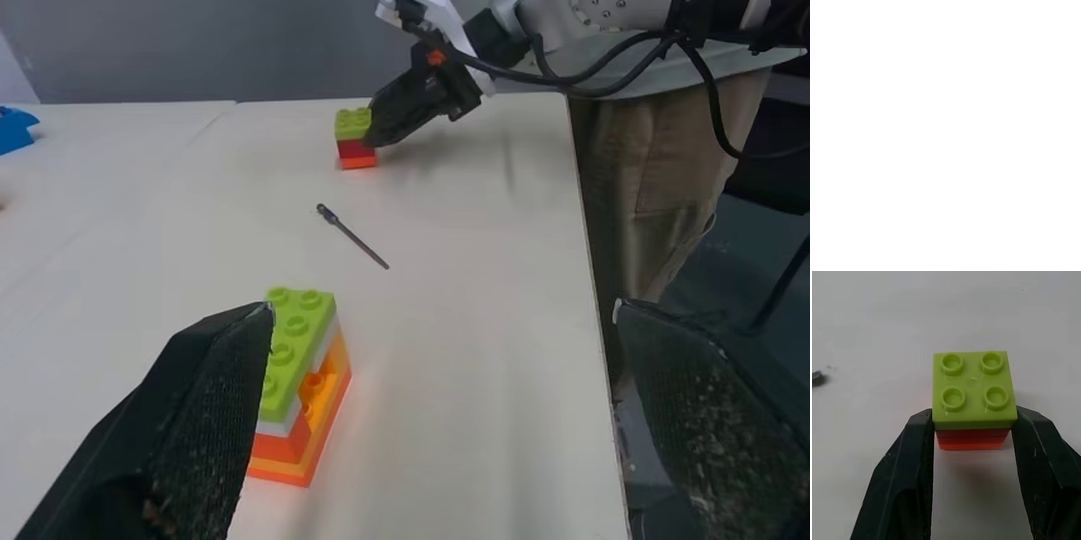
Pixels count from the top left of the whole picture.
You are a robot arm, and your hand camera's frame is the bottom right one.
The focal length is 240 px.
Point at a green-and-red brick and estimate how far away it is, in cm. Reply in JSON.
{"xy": [973, 398], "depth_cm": 8.7}
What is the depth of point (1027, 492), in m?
0.077
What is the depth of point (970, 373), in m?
0.092
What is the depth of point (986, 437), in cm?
10.6
